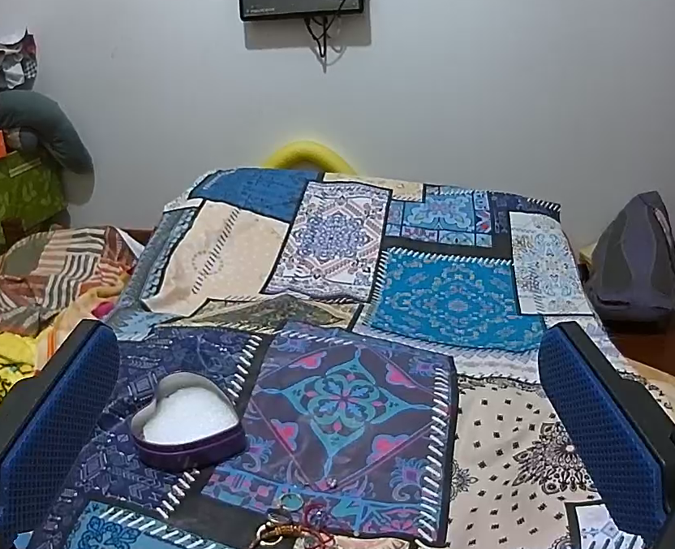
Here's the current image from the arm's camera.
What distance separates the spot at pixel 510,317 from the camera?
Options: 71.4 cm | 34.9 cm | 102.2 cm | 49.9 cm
71.4 cm
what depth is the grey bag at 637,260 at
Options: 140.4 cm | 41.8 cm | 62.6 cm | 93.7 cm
140.4 cm
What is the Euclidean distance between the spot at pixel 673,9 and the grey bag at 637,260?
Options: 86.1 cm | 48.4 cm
86.1 cm
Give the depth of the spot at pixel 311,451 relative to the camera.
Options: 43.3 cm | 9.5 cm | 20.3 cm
43.3 cm
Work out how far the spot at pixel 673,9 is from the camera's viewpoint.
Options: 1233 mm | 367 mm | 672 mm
1233 mm
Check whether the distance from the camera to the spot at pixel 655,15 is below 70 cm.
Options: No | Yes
No
